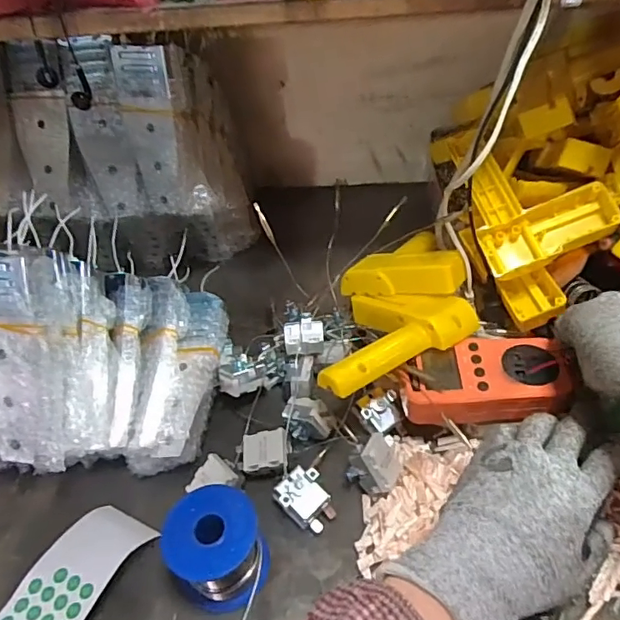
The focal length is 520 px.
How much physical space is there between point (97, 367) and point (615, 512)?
1.366 feet

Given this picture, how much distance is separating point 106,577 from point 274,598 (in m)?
0.118

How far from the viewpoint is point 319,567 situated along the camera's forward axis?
14.85 inches

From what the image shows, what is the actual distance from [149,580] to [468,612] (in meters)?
0.234

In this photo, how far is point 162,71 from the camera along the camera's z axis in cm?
47.5

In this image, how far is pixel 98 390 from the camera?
1.446 ft

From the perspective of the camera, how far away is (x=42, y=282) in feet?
1.166

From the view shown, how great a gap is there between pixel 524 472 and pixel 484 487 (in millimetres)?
26

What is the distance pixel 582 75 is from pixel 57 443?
56.3cm

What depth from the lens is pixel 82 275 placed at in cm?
43.2

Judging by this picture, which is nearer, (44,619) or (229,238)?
(44,619)

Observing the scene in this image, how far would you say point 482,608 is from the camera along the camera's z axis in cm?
27.3

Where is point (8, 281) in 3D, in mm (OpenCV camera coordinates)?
(-202, -19, 349)

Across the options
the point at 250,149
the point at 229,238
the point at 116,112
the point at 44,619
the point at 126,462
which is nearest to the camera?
the point at 44,619

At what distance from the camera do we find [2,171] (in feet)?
1.883

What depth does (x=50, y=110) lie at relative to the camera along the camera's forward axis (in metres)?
0.534

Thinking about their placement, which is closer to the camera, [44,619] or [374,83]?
[44,619]

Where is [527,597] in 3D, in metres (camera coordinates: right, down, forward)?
(0.121, 0.159, 0.289)

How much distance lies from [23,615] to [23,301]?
0.700 ft

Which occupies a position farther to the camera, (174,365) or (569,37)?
(569,37)

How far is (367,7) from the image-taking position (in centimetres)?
36.5

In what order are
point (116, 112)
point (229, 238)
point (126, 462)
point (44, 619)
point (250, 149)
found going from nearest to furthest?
point (44, 619) < point (126, 462) < point (116, 112) < point (229, 238) < point (250, 149)

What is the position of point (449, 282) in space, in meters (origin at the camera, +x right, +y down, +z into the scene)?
(0.120, -0.023, 0.448)
